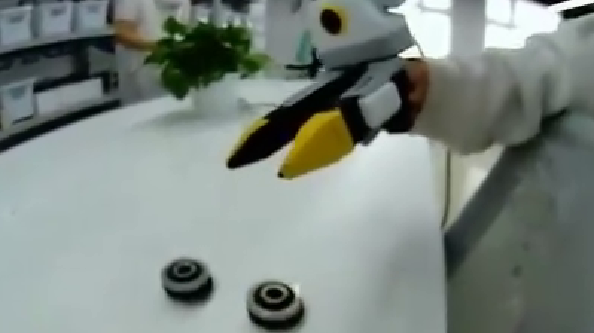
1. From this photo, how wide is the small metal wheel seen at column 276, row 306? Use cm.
Something like 4.0 centimeters.
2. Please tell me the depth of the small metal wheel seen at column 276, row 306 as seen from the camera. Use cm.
Roughly 21.9 centimeters.
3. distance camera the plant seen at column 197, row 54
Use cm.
Its depth is about 75.5 centimeters.
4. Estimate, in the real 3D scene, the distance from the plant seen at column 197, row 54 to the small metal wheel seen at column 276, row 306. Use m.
~0.757 meters
